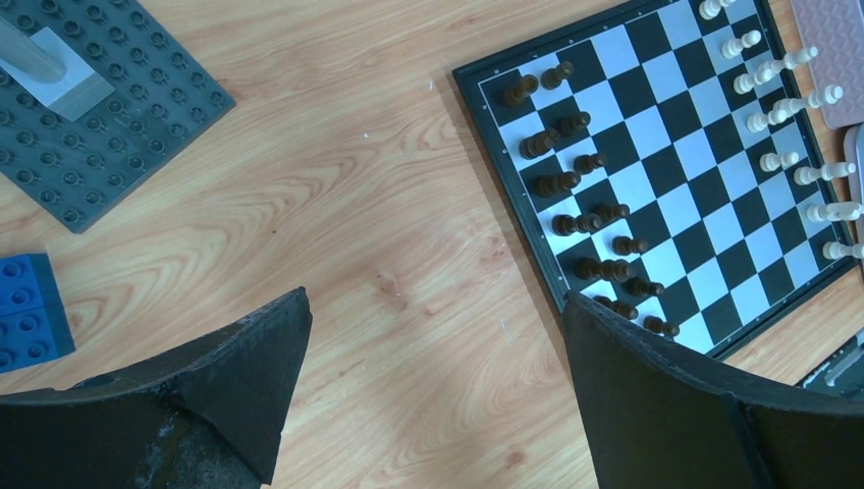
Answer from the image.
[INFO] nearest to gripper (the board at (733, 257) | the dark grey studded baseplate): The dark grey studded baseplate.
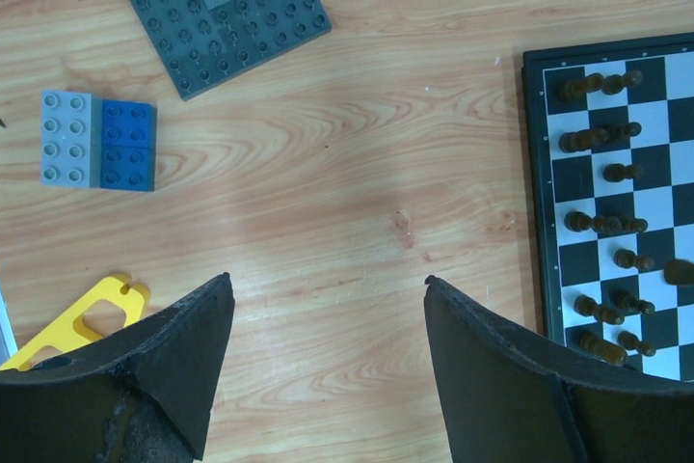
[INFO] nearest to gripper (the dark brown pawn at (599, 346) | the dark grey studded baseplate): The dark grey studded baseplate.
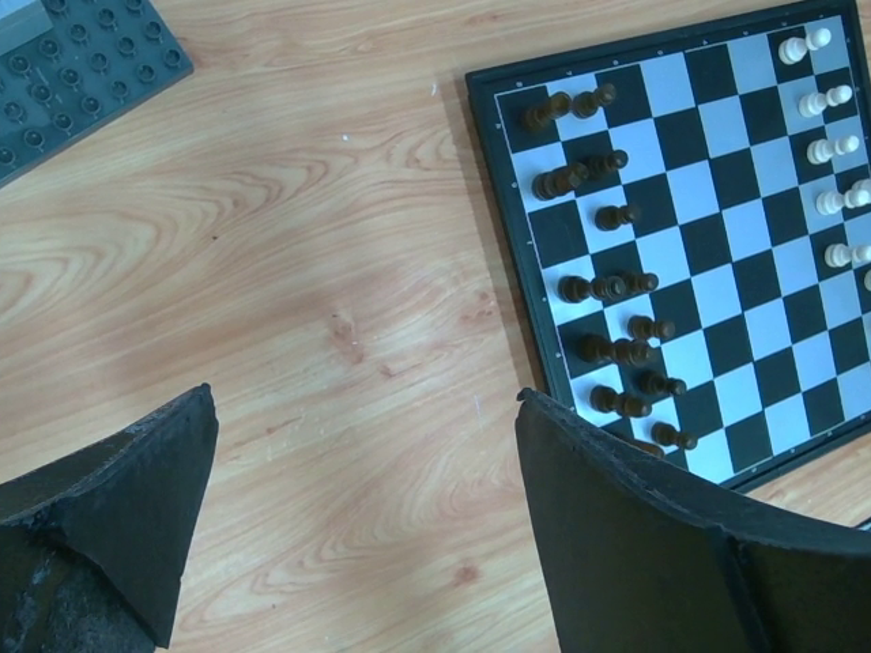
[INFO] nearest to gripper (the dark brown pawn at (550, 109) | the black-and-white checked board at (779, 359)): The dark brown pawn.
